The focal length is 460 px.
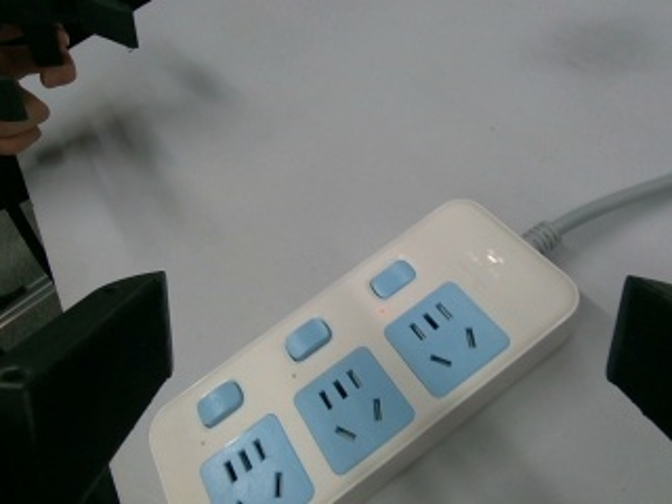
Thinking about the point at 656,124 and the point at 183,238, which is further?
the point at 183,238

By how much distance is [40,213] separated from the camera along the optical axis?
33.7cm

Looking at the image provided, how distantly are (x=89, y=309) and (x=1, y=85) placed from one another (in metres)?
0.21

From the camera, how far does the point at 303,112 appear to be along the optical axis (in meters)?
0.31

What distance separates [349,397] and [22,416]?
12.0cm

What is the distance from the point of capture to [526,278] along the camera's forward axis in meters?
0.17

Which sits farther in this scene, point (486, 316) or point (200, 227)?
point (200, 227)

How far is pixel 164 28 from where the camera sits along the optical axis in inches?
17.75

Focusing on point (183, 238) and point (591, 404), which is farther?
point (183, 238)

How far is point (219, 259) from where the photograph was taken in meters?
0.26

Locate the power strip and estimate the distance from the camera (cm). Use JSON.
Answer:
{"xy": [370, 358], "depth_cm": 17.0}

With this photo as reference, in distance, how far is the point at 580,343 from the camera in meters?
0.18

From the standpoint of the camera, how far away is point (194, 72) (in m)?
0.39

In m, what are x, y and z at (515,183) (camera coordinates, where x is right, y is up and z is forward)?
(0.091, 0.034, 0.229)

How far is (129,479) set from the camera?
0.21 metres

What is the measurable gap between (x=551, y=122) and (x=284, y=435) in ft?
0.68

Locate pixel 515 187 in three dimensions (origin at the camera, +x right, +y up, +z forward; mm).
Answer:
(90, 32, 227)

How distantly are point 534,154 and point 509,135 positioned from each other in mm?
19
